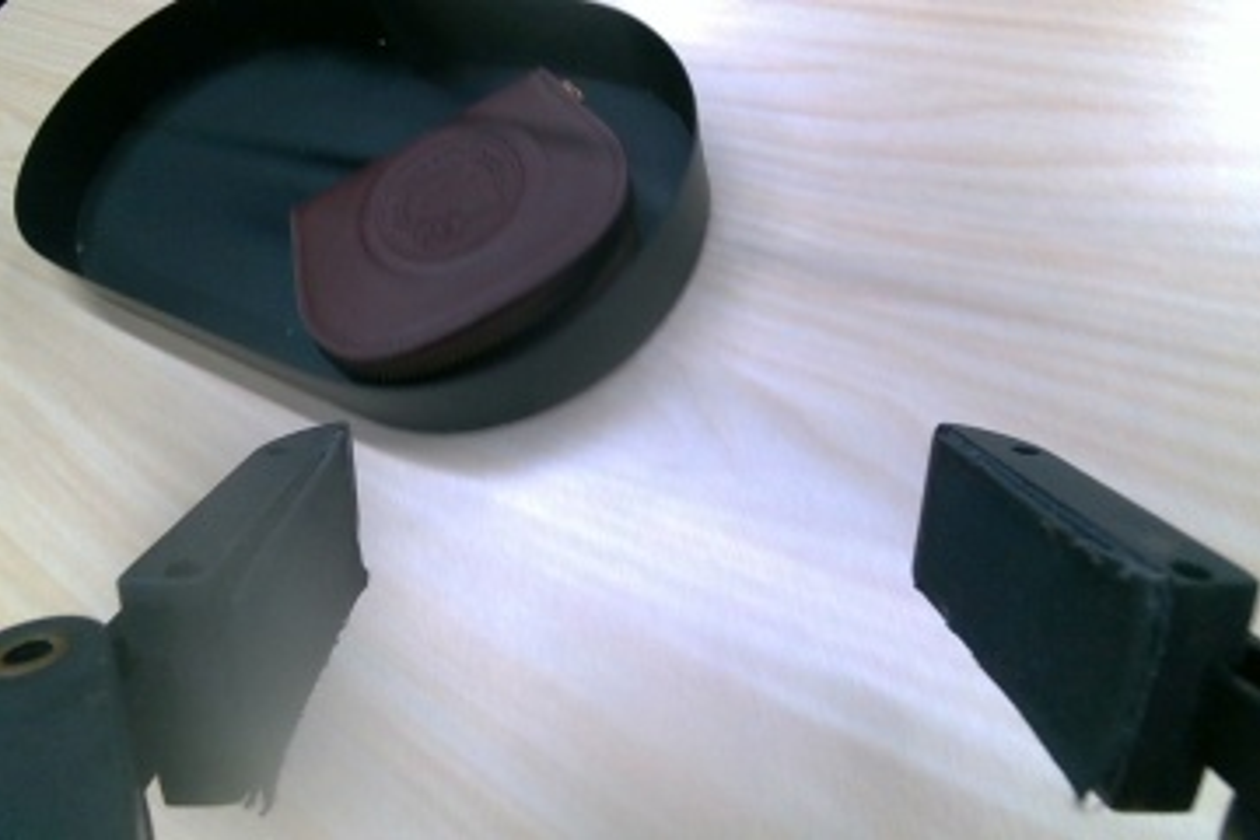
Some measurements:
From this photo, how wide is the brown pouch in m?

~0.105 meters

Give me the depth of the brown pouch. Use m.

~0.221 meters

